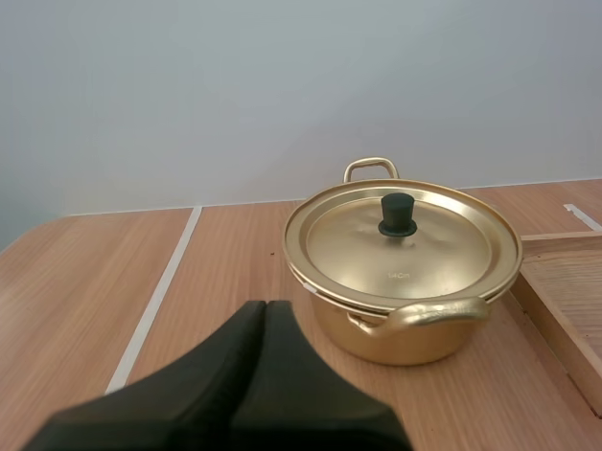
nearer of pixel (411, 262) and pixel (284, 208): Pixel (411, 262)
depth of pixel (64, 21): 381mm
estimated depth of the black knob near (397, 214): 260mm
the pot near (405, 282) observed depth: 231mm
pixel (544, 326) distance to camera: 269mm
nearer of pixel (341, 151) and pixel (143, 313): Pixel (143, 313)
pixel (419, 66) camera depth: 405mm
